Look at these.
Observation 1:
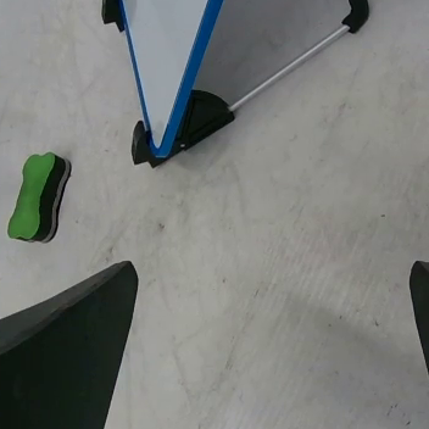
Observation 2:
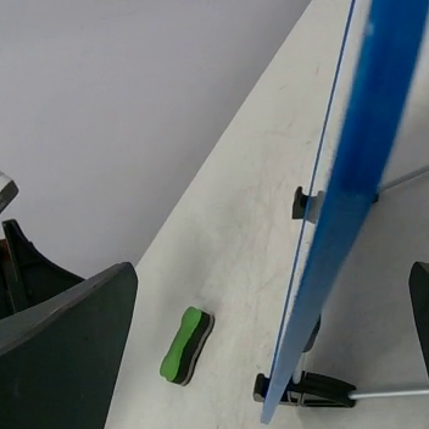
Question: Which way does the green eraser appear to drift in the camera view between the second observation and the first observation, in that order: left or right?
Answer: Left.

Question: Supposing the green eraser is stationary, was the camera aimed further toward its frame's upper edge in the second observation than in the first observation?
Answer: Yes.

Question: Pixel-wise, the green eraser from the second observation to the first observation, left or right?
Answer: Left.

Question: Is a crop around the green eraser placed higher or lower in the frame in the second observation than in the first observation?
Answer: Lower.

